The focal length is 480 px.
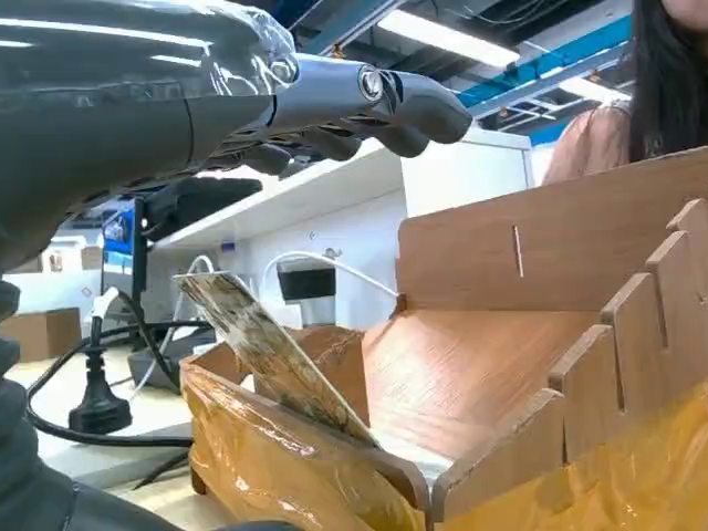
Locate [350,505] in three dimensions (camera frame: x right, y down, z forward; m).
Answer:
(-0.001, 0.057, 0.111)

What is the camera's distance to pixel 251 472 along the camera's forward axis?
0.563 ft

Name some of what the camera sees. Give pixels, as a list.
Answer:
- card (268,343)
- box (578,278)

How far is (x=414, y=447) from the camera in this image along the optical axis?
17.3 centimetres

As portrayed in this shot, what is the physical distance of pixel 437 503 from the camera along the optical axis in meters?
0.082

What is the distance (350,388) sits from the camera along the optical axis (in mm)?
198

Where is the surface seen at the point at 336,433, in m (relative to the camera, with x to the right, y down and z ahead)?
(-0.004, 0.042, 0.118)

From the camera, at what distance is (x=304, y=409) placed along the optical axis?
132 millimetres

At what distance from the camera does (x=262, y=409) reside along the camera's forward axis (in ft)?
0.521

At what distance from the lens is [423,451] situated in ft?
0.551

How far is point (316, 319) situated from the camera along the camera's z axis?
29.11 inches

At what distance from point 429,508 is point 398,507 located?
0.44 inches
